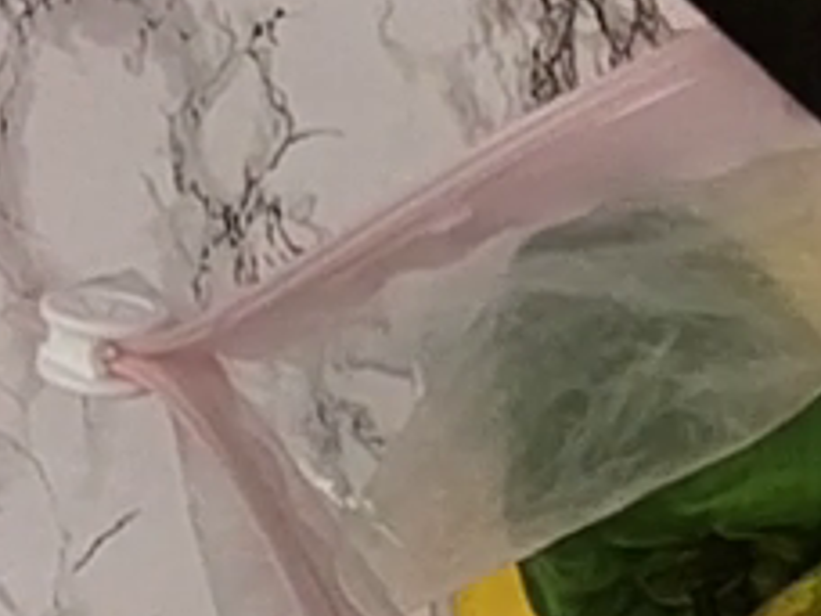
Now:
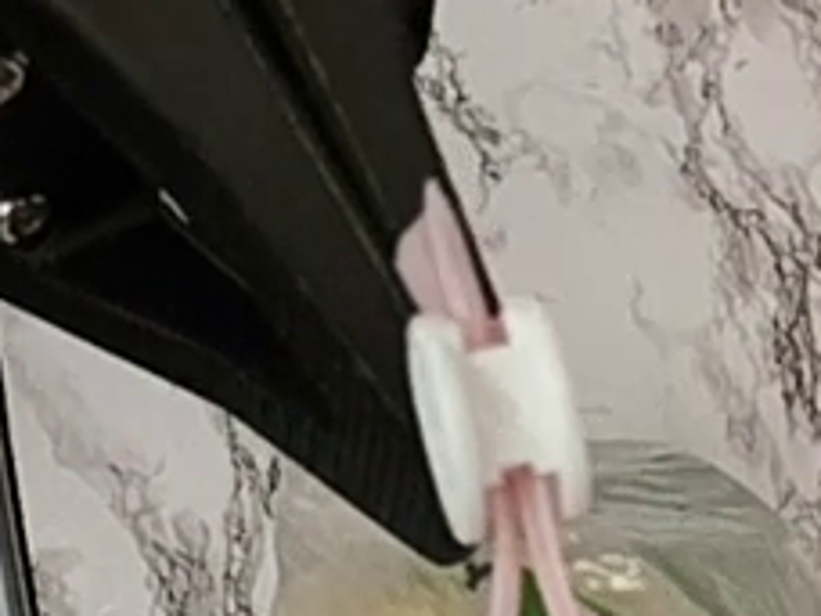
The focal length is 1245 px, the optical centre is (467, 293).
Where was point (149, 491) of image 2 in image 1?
out of view
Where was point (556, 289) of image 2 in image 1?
[298, 3]
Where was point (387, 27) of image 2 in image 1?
moved
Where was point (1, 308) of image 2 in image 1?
out of view
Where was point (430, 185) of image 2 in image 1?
moved
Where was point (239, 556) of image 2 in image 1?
out of view
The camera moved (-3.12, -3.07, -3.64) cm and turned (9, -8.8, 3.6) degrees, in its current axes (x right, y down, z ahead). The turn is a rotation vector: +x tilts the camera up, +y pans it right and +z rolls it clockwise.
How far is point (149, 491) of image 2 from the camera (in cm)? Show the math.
Same point in image 1: out of view, so can't triangulate
Depth ≈ 47.0 cm
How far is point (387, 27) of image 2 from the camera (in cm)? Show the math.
Same point in image 1: it moved, so can't triangulate
Depth ≈ 10.3 cm
